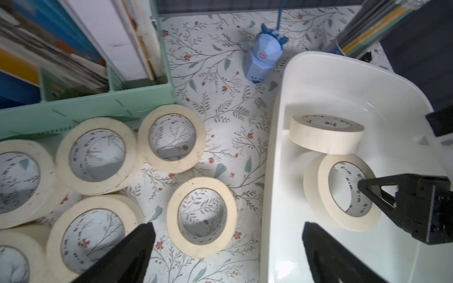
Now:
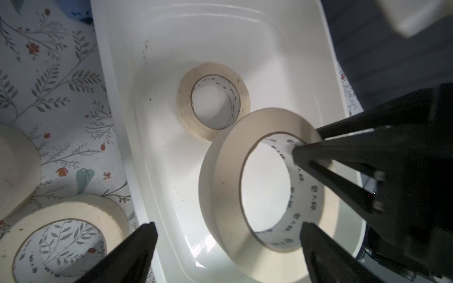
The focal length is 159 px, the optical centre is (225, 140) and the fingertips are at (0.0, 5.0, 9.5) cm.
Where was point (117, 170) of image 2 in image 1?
[238, 174]
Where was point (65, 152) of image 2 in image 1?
[217, 149]
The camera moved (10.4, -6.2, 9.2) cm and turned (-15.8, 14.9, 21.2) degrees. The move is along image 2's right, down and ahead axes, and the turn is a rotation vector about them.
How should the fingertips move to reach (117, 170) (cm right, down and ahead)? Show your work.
In image 1: (238, 174)
Lens distortion: small
Without the rotation = (238, 174) rotated by (15.8, -14.9, -21.2) degrees = (200, 131)
Disparity in x = 200 - 117 = 83 px
Pixels from centre = 200 - 225 = -25 px
Depth = (focal length * move right - pixels from centre * move ahead) / disparity = (159 * 10.4 - (-25) * 9.2) / 83 = (1653.6 - (-230)) / 83 = 1883.6 / 83 = 22.7 cm
Right of the camera ~ -15.6 cm
Down from the camera ~ 4.0 cm
Offset = (right, down, depth) - fingertips = (-15.6, 4.0, 22.7) - (0.0, 5.0, 9.5) = (-15.6, -1.0, 13.2) cm
Is that point where the fingertips would close? no
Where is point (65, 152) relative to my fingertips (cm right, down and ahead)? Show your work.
In image 1: (217, 149)
Lens distortion: small
Without the rotation = (217, 149) rotated by (15.8, -14.9, -21.2) degrees = (170, 115)
Disparity in x = 170 - 65 = 105 px
Pixels from centre = 170 - 225 = -55 px
Depth = (focal length * move right - pixels from centre * move ahead) / disparity = (159 * 10.4 - (-55) * 9.2) / 105 = (1653.6 - (-506)) / 105 = 2159.6 / 105 = 20.6 cm
Right of the camera ~ -20.8 cm
Down from the camera ~ 1.4 cm
Offset = (right, down, depth) - fingertips = (-20.8, 1.4, 20.6) - (0.0, 5.0, 9.5) = (-20.8, -3.6, 11.1) cm
Is that point where the fingertips would close? no
